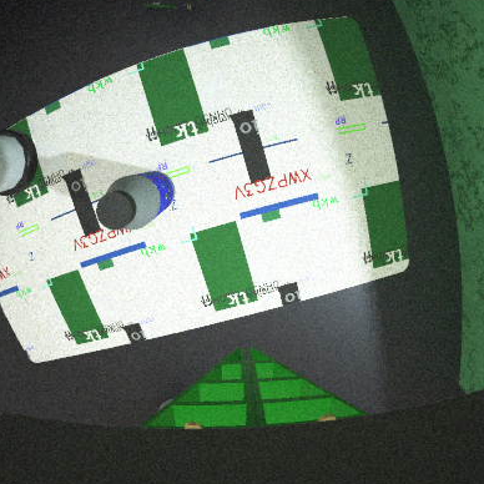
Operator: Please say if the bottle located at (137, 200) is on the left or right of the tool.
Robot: left
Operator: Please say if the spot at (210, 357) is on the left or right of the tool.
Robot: left
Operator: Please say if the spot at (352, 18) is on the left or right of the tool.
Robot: right
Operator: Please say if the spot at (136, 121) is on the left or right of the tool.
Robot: left
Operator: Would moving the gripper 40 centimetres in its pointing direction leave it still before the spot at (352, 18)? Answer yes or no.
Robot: no
